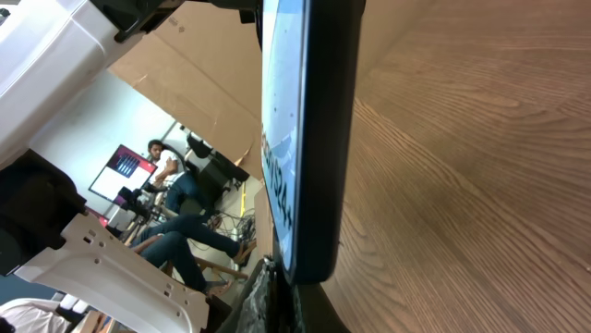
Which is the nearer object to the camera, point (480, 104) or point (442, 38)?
point (480, 104)

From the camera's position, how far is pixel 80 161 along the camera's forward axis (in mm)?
3622

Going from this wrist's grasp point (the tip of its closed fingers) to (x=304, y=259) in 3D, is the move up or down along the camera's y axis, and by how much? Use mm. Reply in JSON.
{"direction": "up", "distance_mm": 17}

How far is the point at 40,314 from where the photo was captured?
6.943 ft

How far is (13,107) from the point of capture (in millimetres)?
233

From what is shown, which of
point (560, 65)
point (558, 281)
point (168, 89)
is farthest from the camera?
point (168, 89)

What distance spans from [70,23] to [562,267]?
456mm

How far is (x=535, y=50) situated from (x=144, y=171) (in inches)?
114.12

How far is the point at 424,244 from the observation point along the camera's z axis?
39.2 centimetres

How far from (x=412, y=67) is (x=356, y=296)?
1.684ft

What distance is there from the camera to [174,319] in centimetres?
39.1

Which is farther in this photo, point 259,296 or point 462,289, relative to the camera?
point 462,289

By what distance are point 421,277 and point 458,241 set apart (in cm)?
6.2

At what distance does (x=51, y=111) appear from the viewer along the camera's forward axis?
245 mm

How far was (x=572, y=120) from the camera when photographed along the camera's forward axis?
34.1cm

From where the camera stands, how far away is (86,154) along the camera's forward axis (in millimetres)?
3608

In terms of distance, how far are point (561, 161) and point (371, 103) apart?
0.437 m

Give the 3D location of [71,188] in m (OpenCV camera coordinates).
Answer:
(-0.266, 0.027, 0.356)

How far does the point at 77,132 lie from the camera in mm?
3530

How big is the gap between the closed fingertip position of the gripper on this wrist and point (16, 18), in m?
0.274

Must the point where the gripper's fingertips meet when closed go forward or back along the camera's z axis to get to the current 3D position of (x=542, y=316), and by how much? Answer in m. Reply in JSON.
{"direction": "forward", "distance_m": 0.167}

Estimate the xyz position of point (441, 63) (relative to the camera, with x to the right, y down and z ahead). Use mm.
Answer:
(299, -205, 600)

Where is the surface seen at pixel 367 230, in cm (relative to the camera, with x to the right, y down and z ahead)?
(12.0, 10.6, 48.8)

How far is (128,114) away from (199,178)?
1.136 m

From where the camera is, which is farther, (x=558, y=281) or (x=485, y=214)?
(x=485, y=214)

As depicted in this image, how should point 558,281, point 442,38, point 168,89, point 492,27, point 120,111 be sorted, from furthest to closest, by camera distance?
point 120,111, point 168,89, point 442,38, point 492,27, point 558,281

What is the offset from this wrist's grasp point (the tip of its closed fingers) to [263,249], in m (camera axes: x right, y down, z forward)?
(-0.069, 0.163, 0.614)
